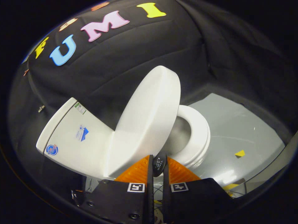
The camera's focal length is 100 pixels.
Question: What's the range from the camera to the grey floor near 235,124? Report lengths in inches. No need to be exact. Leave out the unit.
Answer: 18

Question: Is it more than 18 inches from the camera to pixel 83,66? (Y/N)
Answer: Y

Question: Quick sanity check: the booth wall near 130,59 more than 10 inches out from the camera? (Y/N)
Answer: Y

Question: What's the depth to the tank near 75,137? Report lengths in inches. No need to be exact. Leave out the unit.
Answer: 12

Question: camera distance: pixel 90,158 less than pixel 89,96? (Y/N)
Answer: Y

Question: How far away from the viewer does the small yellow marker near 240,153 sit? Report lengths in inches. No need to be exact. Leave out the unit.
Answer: 13

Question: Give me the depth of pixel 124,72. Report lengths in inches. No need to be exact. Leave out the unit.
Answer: 27

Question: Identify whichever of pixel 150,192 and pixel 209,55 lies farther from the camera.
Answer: pixel 209,55

